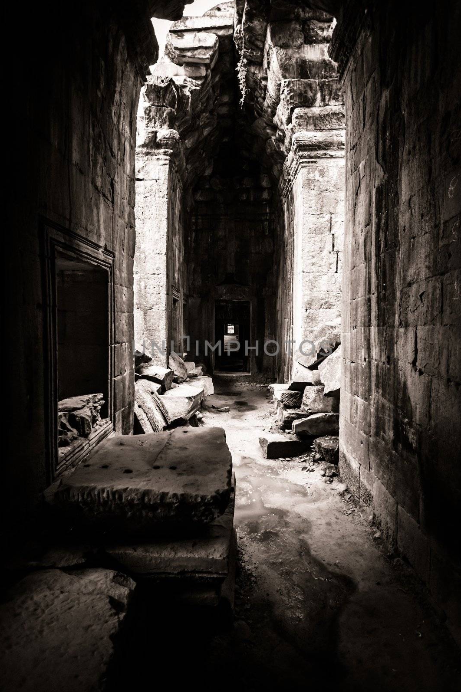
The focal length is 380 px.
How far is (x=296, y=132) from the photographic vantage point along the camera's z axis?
23.6ft

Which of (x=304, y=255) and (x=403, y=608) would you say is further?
(x=304, y=255)

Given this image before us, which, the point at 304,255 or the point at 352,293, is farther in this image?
the point at 304,255

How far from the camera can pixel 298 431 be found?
222 inches

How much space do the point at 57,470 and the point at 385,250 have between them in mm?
3189

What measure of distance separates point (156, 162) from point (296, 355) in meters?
4.85

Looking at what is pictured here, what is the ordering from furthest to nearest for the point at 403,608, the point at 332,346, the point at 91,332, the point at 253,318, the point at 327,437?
the point at 253,318, the point at 332,346, the point at 327,437, the point at 91,332, the point at 403,608

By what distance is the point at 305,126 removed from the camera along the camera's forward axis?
23.2 ft

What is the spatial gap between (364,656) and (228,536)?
1.00 metres

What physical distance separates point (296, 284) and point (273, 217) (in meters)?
5.07

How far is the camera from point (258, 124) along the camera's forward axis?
353 inches

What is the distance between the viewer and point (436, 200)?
2.50 m

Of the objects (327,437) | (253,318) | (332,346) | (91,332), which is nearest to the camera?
(91,332)

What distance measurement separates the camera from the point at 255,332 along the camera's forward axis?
41.1 feet

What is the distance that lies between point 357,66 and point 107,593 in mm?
5222

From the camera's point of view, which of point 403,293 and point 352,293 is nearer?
point 403,293

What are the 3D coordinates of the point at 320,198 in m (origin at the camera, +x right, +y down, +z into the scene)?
(1.71, -2.81, 7.25)

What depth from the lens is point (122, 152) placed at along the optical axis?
4257 mm

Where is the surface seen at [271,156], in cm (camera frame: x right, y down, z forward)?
(102, -474, 955)

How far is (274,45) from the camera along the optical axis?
676cm

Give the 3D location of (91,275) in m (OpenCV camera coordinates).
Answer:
(-1.39, -0.70, 3.82)

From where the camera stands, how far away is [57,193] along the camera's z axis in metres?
2.61

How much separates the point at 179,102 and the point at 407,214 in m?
6.46
